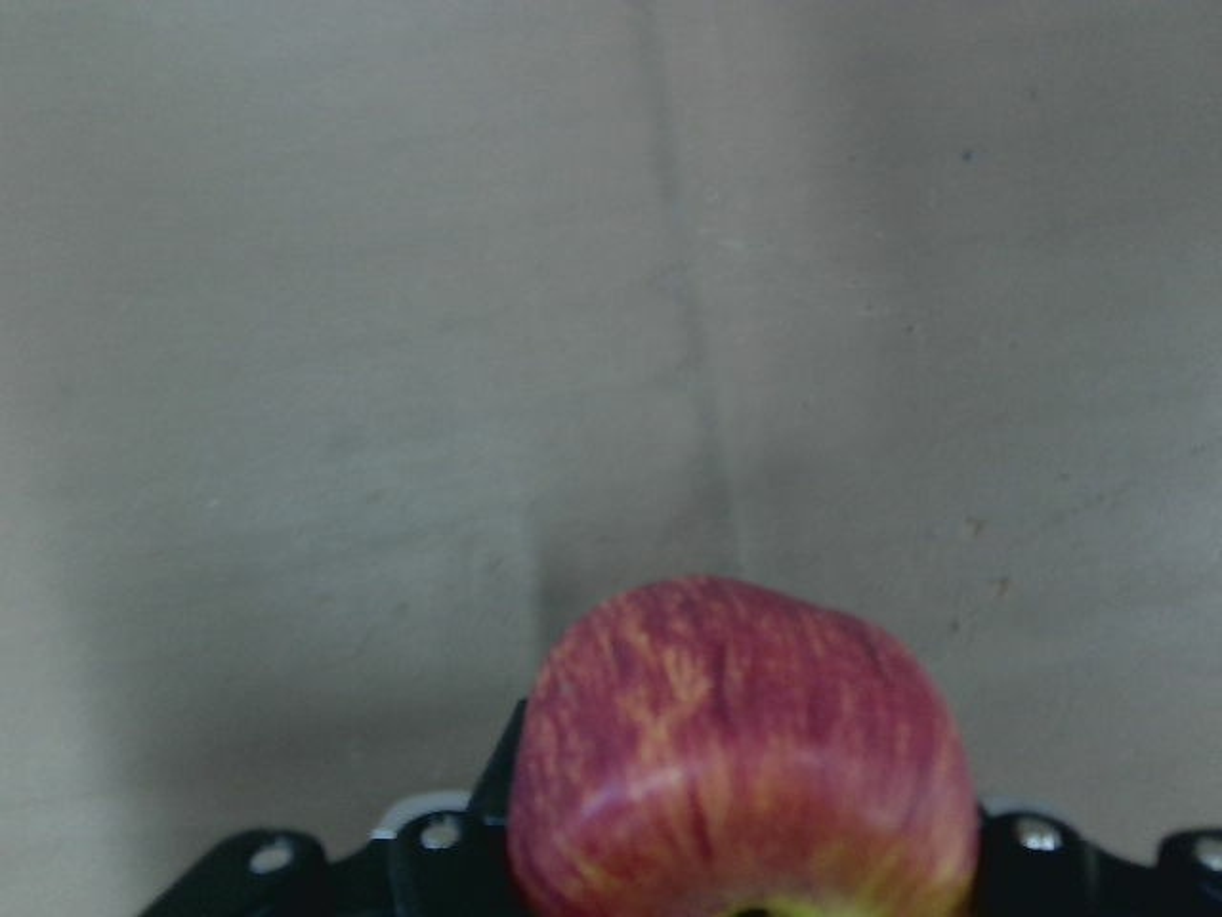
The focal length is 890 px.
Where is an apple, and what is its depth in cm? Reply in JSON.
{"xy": [739, 753], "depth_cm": 9.9}
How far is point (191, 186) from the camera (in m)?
0.187
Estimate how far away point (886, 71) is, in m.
0.187
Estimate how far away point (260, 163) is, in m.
0.187
